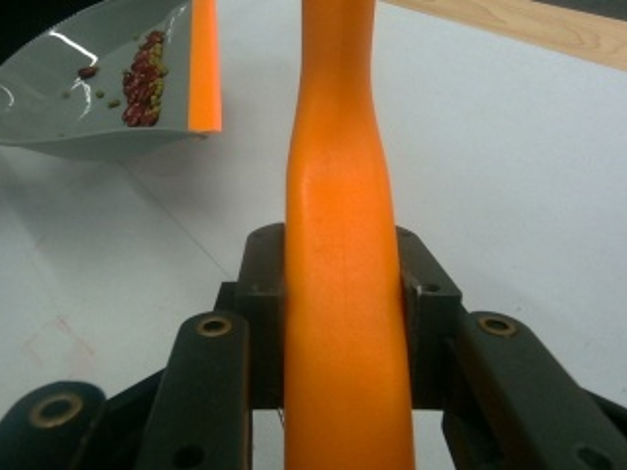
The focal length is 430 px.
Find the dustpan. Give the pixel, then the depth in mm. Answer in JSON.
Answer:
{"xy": [73, 87], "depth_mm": 303}

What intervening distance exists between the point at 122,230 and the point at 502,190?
249mm

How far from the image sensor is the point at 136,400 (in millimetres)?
63

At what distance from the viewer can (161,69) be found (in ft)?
0.900

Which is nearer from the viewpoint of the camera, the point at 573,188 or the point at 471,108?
the point at 573,188

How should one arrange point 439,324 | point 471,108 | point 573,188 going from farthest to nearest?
point 471,108, point 573,188, point 439,324

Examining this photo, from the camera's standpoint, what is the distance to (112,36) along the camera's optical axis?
0.318 meters

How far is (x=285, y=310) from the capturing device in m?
0.080

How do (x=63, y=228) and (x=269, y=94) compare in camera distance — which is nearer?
(x=63, y=228)

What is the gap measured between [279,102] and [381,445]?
316mm

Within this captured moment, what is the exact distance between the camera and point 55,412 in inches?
2.19

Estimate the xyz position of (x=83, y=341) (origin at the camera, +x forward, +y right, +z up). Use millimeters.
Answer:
(239, -134, -62)

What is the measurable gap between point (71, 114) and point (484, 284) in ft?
0.932

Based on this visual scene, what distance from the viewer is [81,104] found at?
289mm

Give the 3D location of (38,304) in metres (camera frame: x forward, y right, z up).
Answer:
(0.259, -0.174, -0.044)

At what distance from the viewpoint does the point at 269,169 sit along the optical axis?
11.96 inches

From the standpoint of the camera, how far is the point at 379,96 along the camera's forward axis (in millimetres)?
335

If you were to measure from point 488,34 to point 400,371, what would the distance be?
37.1 cm
